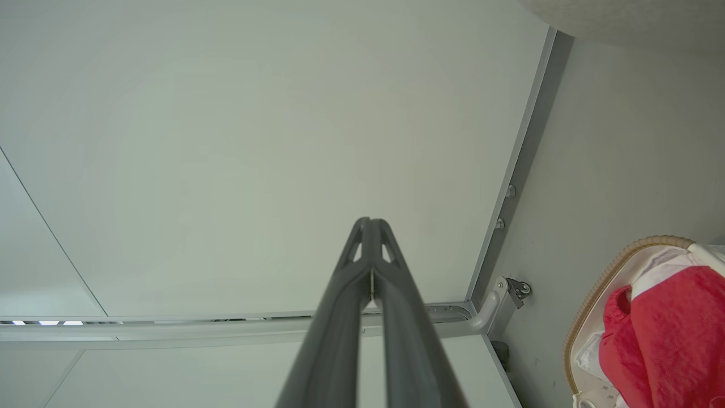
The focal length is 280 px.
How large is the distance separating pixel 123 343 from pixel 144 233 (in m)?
0.325

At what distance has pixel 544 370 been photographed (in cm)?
67.7

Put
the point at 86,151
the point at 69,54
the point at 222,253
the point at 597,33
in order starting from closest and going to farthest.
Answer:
1. the point at 597,33
2. the point at 69,54
3. the point at 86,151
4. the point at 222,253

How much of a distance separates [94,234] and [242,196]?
1.246ft

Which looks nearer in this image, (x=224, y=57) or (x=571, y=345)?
(x=571, y=345)

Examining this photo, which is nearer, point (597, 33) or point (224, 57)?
point (597, 33)

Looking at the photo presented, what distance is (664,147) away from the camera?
40.8 centimetres

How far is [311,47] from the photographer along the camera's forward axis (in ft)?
1.735

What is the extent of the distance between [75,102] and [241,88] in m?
0.319

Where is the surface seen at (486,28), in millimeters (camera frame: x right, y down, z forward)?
(243, -346, 533)

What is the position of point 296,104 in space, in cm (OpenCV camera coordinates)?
(-13.7, -20.8, 57.5)

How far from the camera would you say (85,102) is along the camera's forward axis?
507 mm

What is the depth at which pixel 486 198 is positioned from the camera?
0.740 meters

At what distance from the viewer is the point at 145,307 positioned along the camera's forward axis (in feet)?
2.607

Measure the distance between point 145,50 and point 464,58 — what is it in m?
0.602

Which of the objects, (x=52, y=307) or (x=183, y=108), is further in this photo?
(x=52, y=307)

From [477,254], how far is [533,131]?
37.8 centimetres

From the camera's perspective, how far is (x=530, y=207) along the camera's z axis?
0.727 meters

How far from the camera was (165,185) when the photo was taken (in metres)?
0.614

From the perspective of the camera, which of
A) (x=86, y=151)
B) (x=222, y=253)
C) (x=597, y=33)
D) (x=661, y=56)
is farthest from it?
(x=222, y=253)

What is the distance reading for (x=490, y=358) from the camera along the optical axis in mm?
753

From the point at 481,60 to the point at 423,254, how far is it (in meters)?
0.518

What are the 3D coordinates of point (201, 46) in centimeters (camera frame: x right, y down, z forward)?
(-29.3, -28.8, 49.3)
